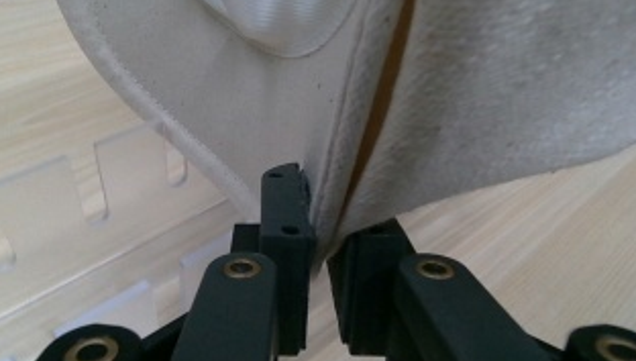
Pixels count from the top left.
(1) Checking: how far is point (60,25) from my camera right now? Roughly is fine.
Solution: 13 inches
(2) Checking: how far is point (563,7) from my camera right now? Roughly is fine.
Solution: 3 inches
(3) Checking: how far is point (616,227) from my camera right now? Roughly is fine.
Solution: 10 inches
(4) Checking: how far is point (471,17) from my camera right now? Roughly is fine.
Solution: 3 inches
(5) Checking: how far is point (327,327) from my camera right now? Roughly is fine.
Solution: 8 inches
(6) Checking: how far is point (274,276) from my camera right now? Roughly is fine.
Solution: 3 inches
